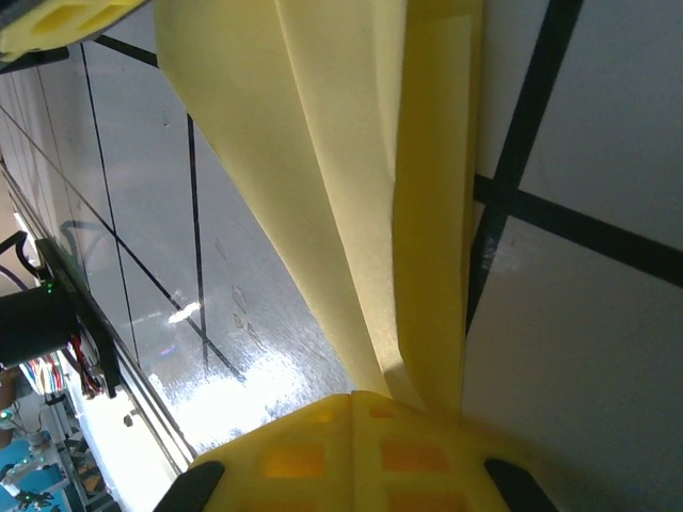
quick q: the spot at pixel <266, 342> under 8 inches from the cam? Reply YES or NO.
Answer:
YES.
At what distance from the camera does the spot at pixel <472, 256> appear? Give it in inches. Digits only.
Answer:
2.7
closer to camera: the spot at pixel <160, 324> or the spot at pixel <387, 424>?
Answer:
spot at pixel <387, 424>
Quick one: depth of the spot at pixel <338, 214>? Give it in inches. Digits only.
Answer:
3.2
Guess how far the spot at pixel <395, 435> is from the lens. Give it in inches. Digits only.
Answer:
2.8
How far is the spot at pixel <540, 449> located from the spot at pixel <160, 324>? Give it in inches. Digits only.
Answer:
7.6
